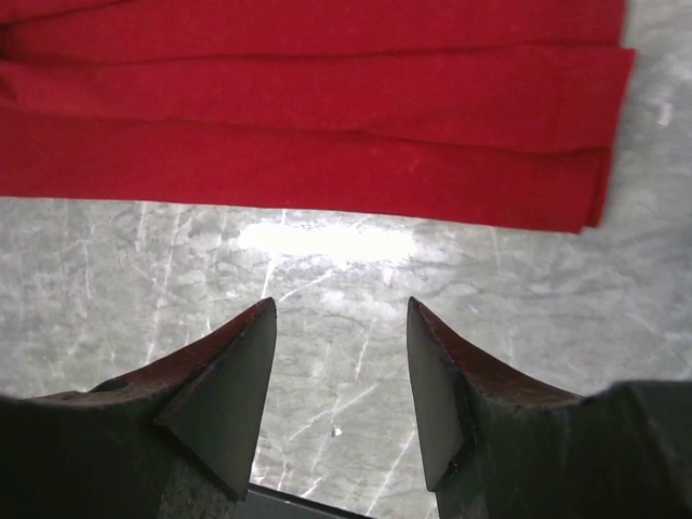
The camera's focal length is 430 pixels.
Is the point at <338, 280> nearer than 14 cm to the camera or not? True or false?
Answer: False
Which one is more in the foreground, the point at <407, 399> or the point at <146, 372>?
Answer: The point at <146, 372> is the nearer one.
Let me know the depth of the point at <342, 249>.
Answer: About 25 cm.
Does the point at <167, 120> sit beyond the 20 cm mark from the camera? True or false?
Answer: True
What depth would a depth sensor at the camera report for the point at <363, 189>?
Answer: Its depth is about 23 cm.
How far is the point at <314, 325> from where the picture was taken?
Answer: Roughly 28 cm from the viewpoint.
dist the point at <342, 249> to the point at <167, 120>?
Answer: I get 14 cm.
